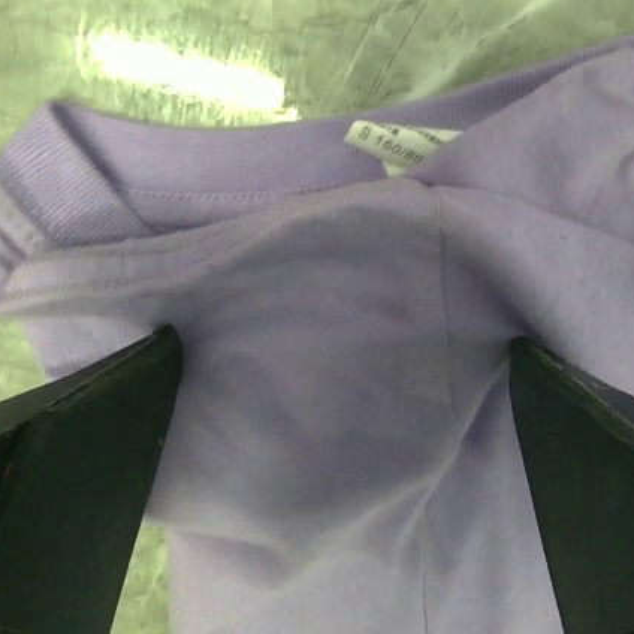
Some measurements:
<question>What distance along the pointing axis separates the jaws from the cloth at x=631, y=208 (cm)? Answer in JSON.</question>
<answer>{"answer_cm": 2.0}</answer>
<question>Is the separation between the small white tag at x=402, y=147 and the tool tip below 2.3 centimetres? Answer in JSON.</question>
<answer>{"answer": false}</answer>
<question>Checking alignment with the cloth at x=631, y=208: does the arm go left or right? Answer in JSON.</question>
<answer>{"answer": "right"}</answer>
